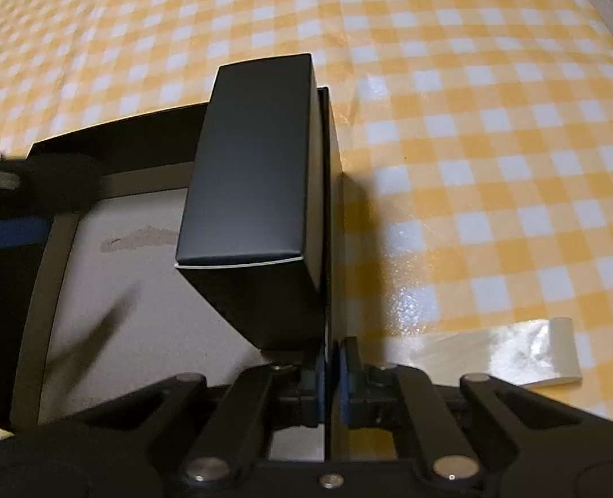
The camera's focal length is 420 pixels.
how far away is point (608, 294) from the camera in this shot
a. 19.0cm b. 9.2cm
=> a. 19.0cm
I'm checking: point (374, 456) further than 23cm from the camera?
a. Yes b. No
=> b. No
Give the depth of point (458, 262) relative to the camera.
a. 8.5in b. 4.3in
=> a. 8.5in
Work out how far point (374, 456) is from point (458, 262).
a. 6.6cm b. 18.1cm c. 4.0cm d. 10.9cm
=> d. 10.9cm
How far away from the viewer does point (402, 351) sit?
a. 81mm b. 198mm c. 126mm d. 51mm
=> b. 198mm
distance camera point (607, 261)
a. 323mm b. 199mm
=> b. 199mm
